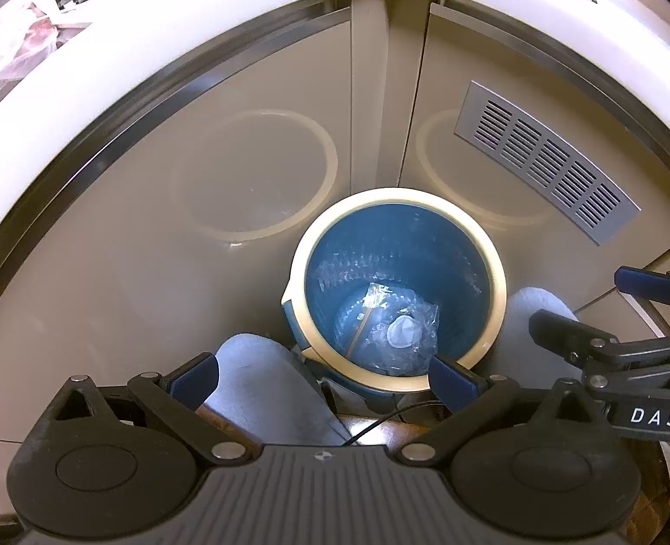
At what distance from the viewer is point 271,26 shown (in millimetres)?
193

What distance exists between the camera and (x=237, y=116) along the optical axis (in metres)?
0.234

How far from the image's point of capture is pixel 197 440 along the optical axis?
0.061 meters

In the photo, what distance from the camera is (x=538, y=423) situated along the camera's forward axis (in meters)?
0.062

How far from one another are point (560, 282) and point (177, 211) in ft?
1.629

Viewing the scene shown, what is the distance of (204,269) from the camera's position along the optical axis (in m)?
0.326

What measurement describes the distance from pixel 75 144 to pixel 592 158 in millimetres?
434

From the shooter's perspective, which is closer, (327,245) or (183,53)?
(183,53)

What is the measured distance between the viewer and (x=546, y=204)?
1.095 feet

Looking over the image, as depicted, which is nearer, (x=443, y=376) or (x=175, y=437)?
(x=175, y=437)

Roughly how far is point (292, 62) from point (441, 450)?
28.9 centimetres

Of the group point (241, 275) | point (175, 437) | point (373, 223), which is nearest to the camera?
point (175, 437)

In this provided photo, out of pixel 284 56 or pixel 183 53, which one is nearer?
pixel 183 53

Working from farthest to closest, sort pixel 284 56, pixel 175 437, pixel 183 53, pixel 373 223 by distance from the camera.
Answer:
pixel 373 223
pixel 284 56
pixel 183 53
pixel 175 437

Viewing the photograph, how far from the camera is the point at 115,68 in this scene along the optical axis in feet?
0.397

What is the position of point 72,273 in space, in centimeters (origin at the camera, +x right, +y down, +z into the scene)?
(-19.5, -0.2, 18.4)

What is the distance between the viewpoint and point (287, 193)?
1.212 ft

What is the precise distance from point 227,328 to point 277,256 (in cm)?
12.7

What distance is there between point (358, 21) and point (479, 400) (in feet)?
1.117

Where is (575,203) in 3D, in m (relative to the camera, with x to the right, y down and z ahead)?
(0.280, -0.083, 0.296)

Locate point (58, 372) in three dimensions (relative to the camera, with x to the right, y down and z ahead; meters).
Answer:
(-0.261, 0.091, 0.212)

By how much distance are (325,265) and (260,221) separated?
15.2 cm

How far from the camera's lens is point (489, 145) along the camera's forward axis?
34.0cm
